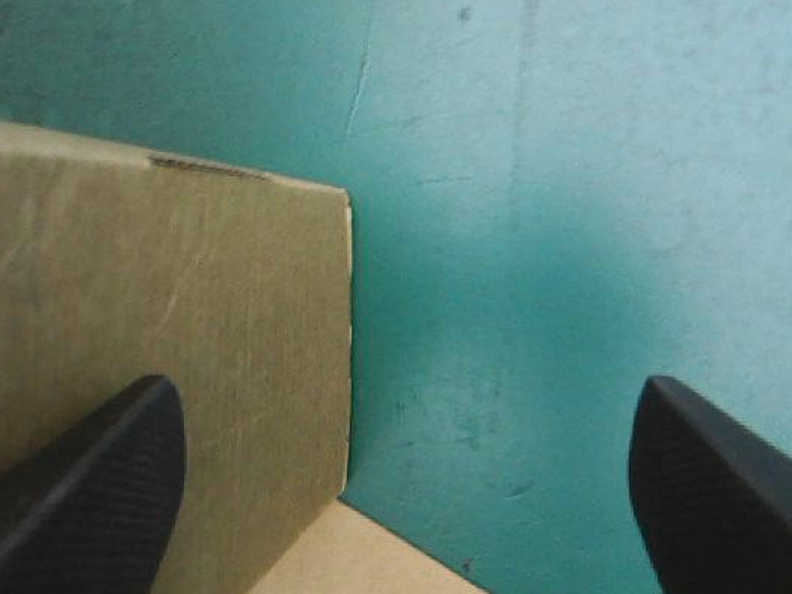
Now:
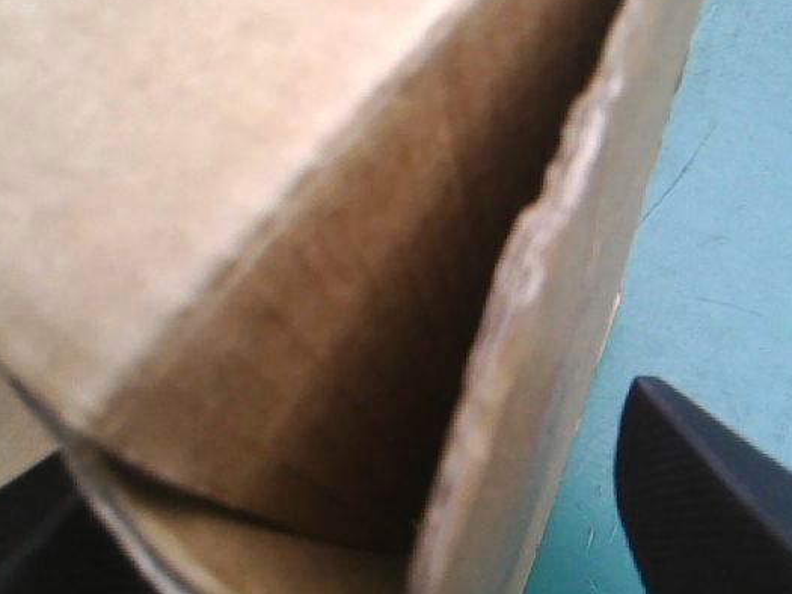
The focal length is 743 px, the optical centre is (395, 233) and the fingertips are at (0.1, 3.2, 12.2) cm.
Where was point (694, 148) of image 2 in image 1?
[363, 38]
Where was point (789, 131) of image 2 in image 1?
out of view
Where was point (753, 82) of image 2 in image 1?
out of view
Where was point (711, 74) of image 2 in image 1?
out of view
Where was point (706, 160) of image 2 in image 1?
[378, 46]
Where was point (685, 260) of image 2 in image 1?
[395, 153]
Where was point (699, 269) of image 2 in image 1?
[406, 157]
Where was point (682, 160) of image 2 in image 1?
[357, 55]
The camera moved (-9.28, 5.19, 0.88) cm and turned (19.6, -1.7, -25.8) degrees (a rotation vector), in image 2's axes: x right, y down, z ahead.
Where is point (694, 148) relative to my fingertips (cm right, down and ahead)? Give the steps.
Match in image 1: (363, 38)
Lens distortion: small
Without the rotation = (363, 38) rotated by (-19.6, 1.7, 25.8) degrees = (415, 299)
Disparity in x = 415 − 694 = -279 px
Pixels from centre = 415 − 395 = 20 px
Depth = (focal length × move right − pixels from centre × move ahead) ÷ disparity = (743 × (-9.28) − 20 × 0.88) ÷ (-279) = (-6895.04 − 17.6) ÷ (-279) = -6912.64 ÷ (-279) = 24.8 cm
Right of the camera = (x − centre x) × depth ÷ focal length = (694 − 395) × 24.8 ÷ 743 = 10.0 cm
Down from the camera = (y − centre y) × depth ÷ focal length = (148 − 233) × 24.8 ÷ 743 = -2.8 cm
Offset = (right, down, depth) − fingertips = (10.0, -2.8, 24.8) − (0.1, 3.2, 12.2) = (9.9, -6.0, 12.6) cm
Would the fingertips close on that exact spot? no
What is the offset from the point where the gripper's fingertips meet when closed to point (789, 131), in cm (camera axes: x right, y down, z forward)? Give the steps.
Match in image 1: out of view, so can't triangulate
Depth ≈ 24.7 cm
Right of the camera ≈ 12.9 cm
Down from the camera ≈ -3.3 cm
Offset = (right, down, depth) − fingertips = (12.9, -3.3, 24.7) − (0.1, 3.2, 12.2) = (12.8, -6.5, 12.5) cm
Would the fingertips close on that exact spot? no
